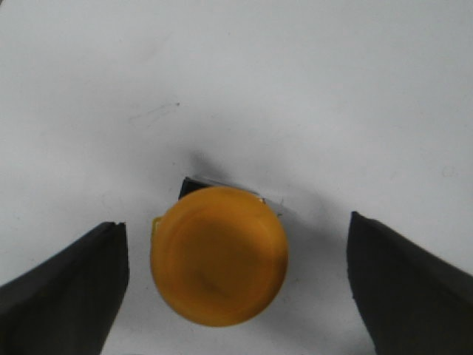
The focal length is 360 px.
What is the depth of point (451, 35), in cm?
18.1
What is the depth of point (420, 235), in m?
0.181
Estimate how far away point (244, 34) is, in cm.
17.5
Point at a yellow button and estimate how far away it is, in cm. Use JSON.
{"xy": [219, 244], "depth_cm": 9.9}
